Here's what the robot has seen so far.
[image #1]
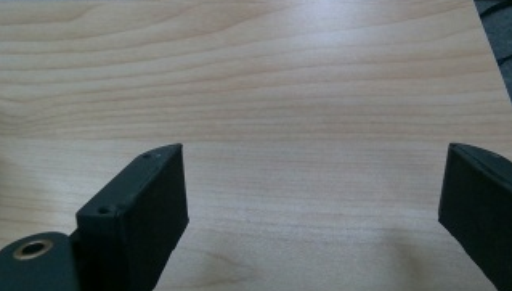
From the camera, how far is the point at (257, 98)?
The estimated depth of the point at (257, 98) from the camera is 15.0 centimetres.
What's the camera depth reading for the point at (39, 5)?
As far as I can tell, the point at (39, 5) is 19.9 centimetres from the camera.
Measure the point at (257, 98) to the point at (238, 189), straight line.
A string stretched from the point at (257, 98) to the point at (238, 189) would measure 4.2 centimetres.
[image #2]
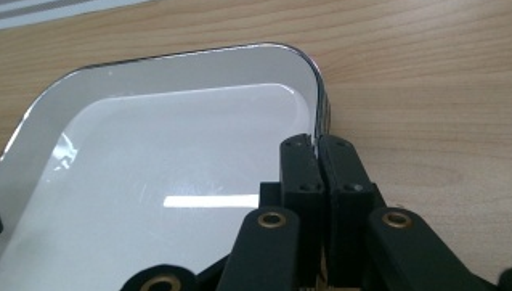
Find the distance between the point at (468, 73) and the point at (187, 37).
From the point at (468, 73) to the point at (187, 37) it is 16.0 centimetres.
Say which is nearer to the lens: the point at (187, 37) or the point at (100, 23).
Measured from the camera, the closer of the point at (187, 37) and the point at (100, 23) is the point at (187, 37).
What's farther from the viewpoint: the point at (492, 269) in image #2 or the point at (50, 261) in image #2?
Between the point at (492, 269) in image #2 and the point at (50, 261) in image #2, the greater distance from the camera belongs to the point at (50, 261) in image #2.
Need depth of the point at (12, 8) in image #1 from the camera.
The point at (12, 8) in image #1 appears at a camera distance of 19.9 centimetres.
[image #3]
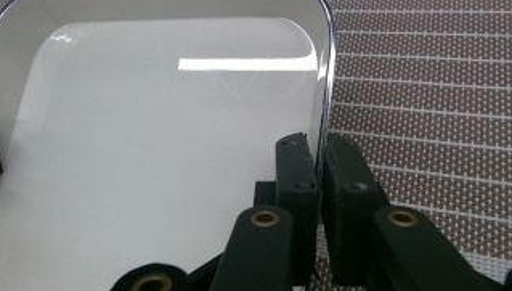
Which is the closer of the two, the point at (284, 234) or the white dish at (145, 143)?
In the comparison between the point at (284, 234) and the white dish at (145, 143), the closer to the camera is the point at (284, 234).
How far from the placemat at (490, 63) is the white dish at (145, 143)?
The segment joining the white dish at (145, 143) and the placemat at (490, 63) has a length of 13.7 centimetres.
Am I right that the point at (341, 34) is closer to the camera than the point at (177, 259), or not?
No
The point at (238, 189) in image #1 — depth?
The depth of the point at (238, 189) in image #1 is 12.9 centimetres.
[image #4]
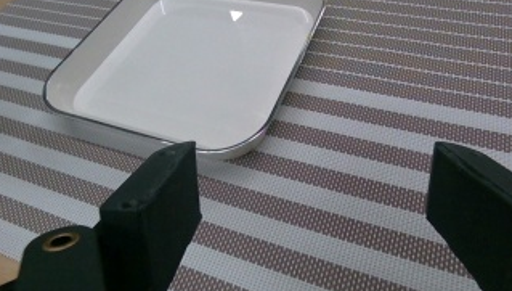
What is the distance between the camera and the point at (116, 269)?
From the lens, the point at (116, 269) is about 7.0 centimetres away.
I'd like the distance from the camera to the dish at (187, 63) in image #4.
In camera coordinates, the dish at (187, 63) in image #4 has a depth of 24.2 centimetres.
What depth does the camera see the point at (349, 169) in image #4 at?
The distance from the camera to the point at (349, 169) in image #4 comes out to 17.6 centimetres.
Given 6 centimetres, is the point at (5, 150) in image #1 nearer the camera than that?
No
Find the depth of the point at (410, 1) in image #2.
The point at (410, 1) in image #2 is at a depth of 17.1 centimetres.
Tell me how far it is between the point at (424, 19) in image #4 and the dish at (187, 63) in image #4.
The real-world distance between the point at (424, 19) in image #4 and the dish at (187, 63) in image #4 is approximately 16.4 centimetres.
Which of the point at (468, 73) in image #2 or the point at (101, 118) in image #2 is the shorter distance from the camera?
The point at (468, 73) in image #2 and the point at (101, 118) in image #2 differ in depth, and the closer of them is the point at (468, 73) in image #2.
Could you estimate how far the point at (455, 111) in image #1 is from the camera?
The point at (455, 111) in image #1 has a depth from the camera of 13.6 centimetres.
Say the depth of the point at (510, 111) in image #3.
The range from the camera to the point at (510, 111) in image #3 is 11.9 centimetres.
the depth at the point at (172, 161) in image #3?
Measured from the camera, the point at (172, 161) in image #3 is 12.7 centimetres away.
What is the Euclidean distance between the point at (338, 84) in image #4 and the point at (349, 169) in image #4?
A straight line from the point at (338, 84) in image #4 to the point at (349, 169) in image #4 would be 5.9 centimetres long.
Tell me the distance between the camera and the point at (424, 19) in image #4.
Measured from the camera, the point at (424, 19) in image #4 is 22.6 centimetres away.
